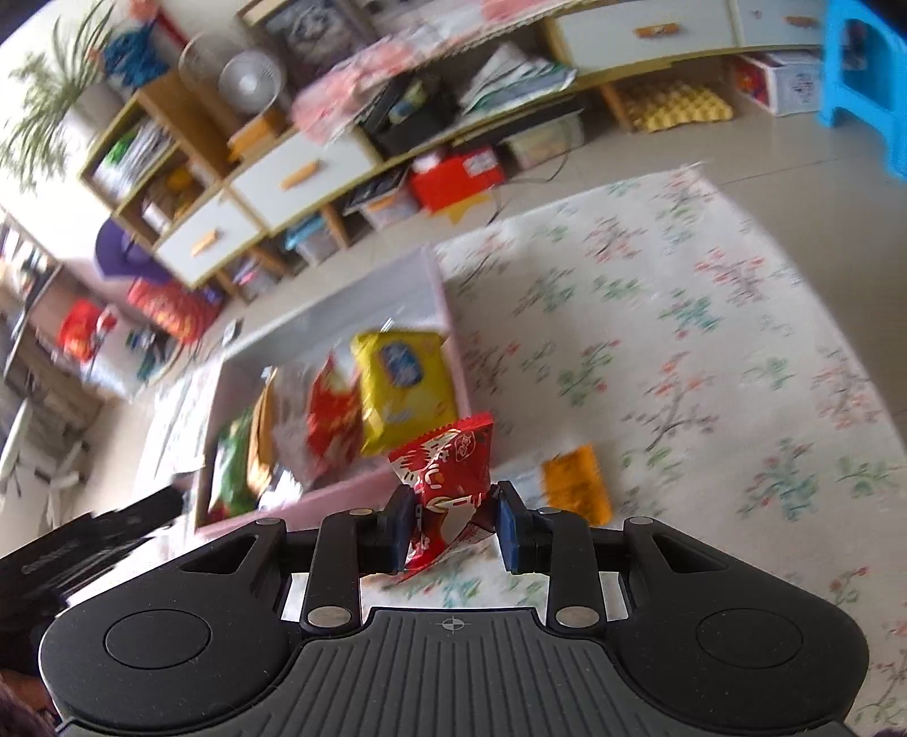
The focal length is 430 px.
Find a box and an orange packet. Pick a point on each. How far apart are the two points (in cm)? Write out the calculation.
Box: at (537, 144), depth ≈ 89.0 cm
Orange packet: at (571, 479), depth ≈ 21.9 cm
Difference in the image plane ≈ 66.0 cm
Depth difference = 89.0 − 21.9 = 67.1 cm
Total distance = √(difference in the image plane² + depth difference²) = √(66.0² + 67.1²) = 94.1 cm
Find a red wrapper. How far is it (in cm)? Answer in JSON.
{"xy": [445, 464], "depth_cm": 12.1}
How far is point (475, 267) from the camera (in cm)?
35.6
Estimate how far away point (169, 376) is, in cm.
138.0
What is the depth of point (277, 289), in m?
1.211
